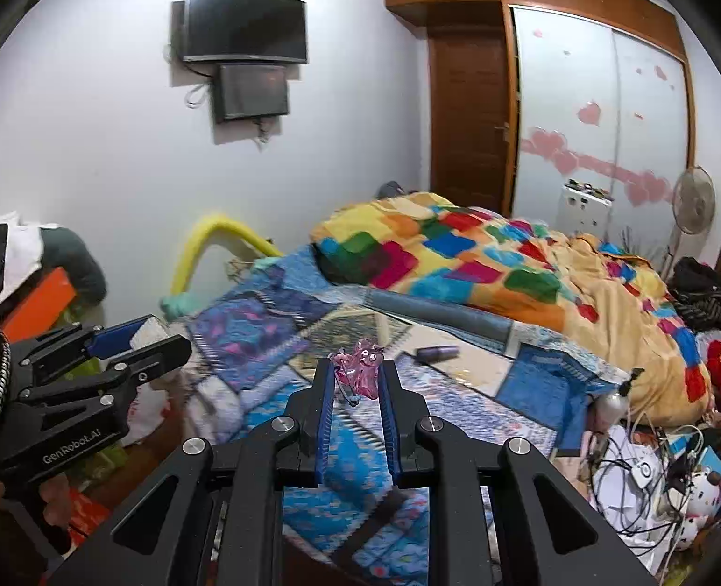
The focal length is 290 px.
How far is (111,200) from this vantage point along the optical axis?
29.50 inches

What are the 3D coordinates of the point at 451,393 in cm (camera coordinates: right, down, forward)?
(15.1, 16.5, 44.1)

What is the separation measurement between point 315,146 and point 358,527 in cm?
176.5

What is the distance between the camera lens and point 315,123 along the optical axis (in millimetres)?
1493

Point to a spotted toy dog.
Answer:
(701, 495)

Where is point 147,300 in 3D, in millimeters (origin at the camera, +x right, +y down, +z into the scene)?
(-917, 30, 1000)

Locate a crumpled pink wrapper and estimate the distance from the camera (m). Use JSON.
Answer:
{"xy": [360, 370], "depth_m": 0.131}

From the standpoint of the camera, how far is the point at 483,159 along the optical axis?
2408mm

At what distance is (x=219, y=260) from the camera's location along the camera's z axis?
1.275 meters

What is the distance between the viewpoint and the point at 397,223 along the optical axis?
923 millimetres

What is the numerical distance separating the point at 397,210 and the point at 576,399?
84.5 cm

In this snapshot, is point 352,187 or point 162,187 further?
point 352,187

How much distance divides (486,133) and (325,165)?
5.541 ft

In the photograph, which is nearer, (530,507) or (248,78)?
(530,507)

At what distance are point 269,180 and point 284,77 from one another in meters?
0.568

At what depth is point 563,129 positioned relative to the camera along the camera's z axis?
54.78 inches

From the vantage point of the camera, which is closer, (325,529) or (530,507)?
(530,507)

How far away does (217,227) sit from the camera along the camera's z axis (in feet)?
3.838

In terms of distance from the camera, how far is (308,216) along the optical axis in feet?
5.637
